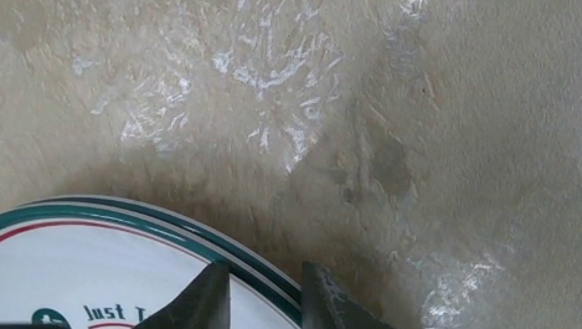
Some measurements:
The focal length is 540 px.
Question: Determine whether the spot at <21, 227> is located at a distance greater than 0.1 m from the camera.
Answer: Yep

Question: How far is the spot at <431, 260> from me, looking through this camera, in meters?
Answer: 0.164 m

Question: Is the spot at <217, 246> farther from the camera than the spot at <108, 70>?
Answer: Nope

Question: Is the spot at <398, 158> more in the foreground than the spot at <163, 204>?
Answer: Yep

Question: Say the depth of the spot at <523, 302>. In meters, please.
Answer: 0.160 m

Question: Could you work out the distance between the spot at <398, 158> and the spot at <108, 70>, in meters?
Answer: 0.099 m

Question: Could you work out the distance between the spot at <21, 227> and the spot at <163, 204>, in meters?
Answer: 0.046 m

